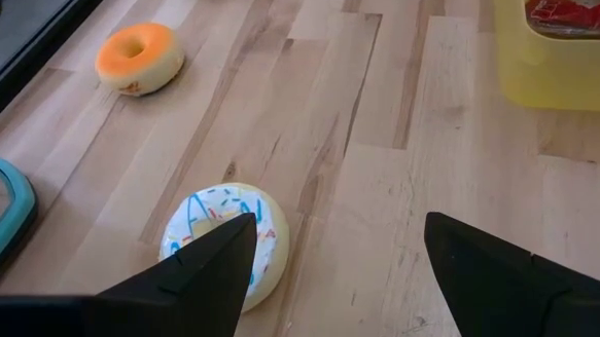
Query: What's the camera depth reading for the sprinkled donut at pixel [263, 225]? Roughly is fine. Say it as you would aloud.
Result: twenty centimetres
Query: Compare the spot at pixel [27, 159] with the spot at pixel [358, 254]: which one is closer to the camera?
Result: the spot at pixel [358, 254]
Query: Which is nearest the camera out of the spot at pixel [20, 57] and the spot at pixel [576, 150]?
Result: the spot at pixel [576, 150]
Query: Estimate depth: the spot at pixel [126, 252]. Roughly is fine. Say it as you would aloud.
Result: twenty-four centimetres
